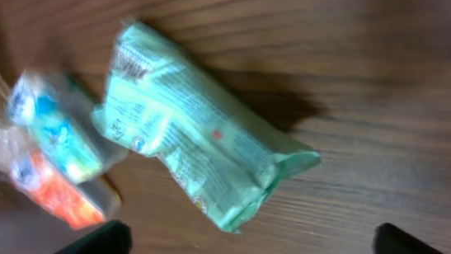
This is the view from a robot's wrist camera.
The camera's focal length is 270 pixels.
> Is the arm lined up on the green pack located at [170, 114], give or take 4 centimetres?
no
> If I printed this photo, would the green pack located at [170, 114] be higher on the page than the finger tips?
yes
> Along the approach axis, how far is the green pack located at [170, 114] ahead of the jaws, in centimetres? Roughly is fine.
around 6 centimetres
